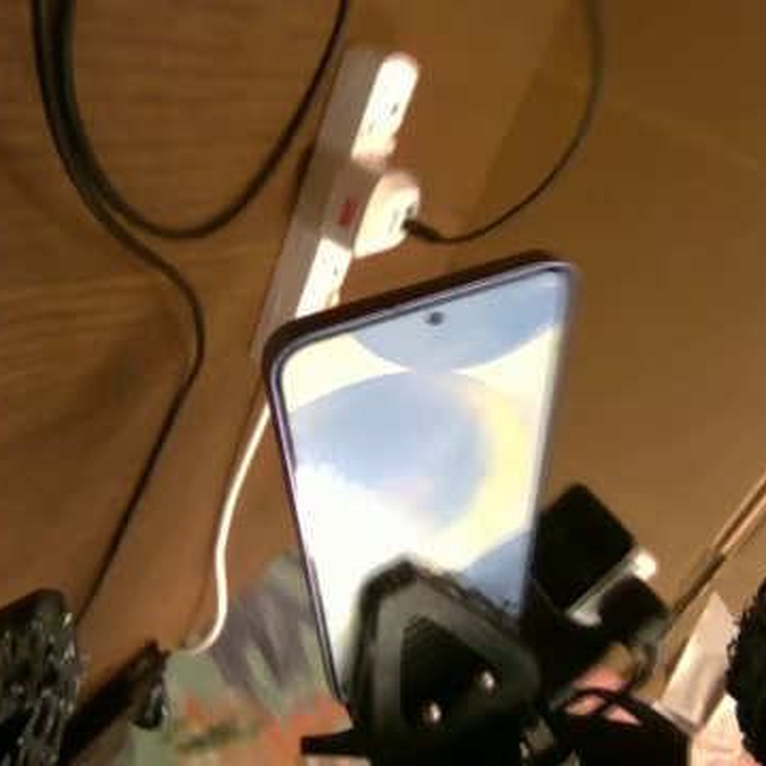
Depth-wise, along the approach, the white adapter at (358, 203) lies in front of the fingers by 12.4 inches.
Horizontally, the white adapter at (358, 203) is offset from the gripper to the left.
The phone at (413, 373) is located 2.8 inches from the end effector's fingertips.
